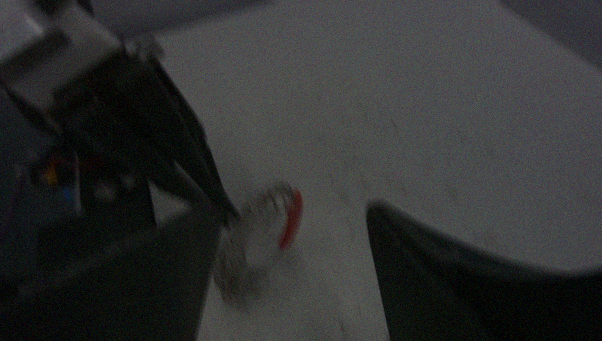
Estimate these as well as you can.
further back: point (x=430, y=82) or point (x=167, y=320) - point (x=430, y=82)
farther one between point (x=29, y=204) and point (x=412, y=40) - point (x=412, y=40)
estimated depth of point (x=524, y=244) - 0.342 m
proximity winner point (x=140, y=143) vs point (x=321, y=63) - point (x=140, y=143)
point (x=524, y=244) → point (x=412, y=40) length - 0.377 m
